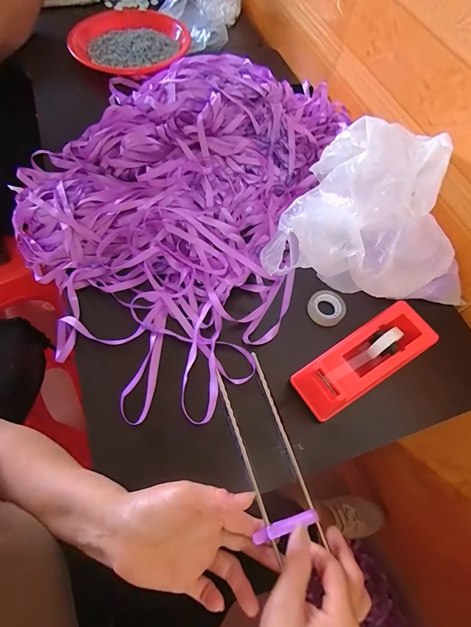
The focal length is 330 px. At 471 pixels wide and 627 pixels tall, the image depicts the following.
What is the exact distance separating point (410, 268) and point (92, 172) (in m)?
0.456

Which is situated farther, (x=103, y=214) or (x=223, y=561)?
(x=103, y=214)

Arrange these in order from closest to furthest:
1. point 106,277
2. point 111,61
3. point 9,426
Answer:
point 9,426 < point 106,277 < point 111,61

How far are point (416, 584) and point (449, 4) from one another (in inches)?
40.69

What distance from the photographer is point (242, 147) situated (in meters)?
0.487

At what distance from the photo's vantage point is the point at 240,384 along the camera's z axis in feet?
1.282

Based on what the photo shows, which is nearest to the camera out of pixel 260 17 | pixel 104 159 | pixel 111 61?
pixel 104 159

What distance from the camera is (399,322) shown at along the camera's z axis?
0.375 metres

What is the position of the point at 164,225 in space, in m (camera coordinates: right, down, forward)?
(-0.093, -0.115, 0.436)

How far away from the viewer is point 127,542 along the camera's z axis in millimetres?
268

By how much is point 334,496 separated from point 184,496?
0.705m

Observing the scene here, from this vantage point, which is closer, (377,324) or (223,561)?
(223,561)

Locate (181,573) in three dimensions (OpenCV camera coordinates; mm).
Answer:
(-48, 229, 289)

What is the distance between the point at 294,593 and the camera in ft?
0.874

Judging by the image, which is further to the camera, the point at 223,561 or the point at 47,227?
the point at 47,227

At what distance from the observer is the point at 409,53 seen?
18.50 inches

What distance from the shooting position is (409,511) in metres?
0.786

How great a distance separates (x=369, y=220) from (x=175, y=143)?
0.305m

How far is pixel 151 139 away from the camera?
460mm

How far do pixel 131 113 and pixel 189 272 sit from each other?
0.892 ft

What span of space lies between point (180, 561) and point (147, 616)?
39.7 cm

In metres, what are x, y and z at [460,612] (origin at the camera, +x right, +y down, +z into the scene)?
(0.430, 0.573, 0.640)

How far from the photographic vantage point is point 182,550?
11.41 inches
